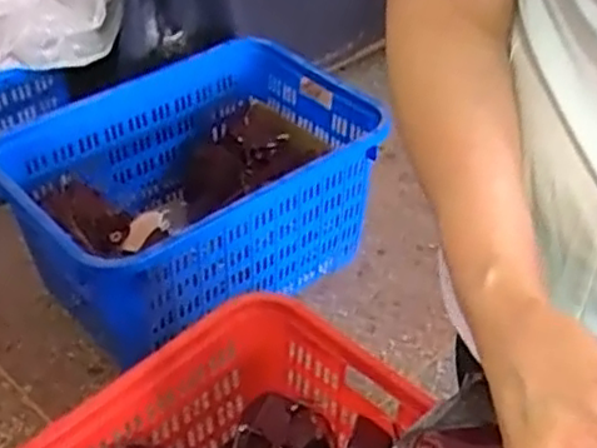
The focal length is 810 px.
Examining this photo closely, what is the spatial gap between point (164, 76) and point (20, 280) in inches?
19.17

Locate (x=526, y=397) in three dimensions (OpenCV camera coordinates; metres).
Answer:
(0.094, 0.072, 0.335)

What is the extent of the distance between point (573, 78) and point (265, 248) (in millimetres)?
1019

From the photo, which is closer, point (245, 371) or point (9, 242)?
point (245, 371)

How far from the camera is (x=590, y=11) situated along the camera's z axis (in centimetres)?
39.3

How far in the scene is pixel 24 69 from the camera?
65.52 inches

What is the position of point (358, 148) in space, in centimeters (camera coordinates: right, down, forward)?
(10.7, -13.4, 143.9)

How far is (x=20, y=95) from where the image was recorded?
1.70 metres

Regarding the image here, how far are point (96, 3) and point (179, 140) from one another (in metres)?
0.32

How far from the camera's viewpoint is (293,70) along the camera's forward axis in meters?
1.65

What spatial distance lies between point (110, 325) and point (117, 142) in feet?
1.47

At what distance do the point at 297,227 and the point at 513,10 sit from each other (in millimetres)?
989

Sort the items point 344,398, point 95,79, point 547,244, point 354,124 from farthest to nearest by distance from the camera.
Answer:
point 95,79
point 354,124
point 344,398
point 547,244

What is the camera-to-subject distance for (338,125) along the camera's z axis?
5.109ft

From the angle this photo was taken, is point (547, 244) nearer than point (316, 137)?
Yes

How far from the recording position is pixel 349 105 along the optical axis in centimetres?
155.0

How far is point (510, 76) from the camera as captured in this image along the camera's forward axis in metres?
0.49

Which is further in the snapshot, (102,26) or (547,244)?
(102,26)

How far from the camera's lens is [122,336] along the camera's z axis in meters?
1.34

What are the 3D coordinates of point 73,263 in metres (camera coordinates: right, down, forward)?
(-0.344, 0.060, 1.248)

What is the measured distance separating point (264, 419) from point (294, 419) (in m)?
0.04

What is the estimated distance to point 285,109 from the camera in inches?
65.49

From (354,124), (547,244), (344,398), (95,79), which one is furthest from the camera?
(95,79)
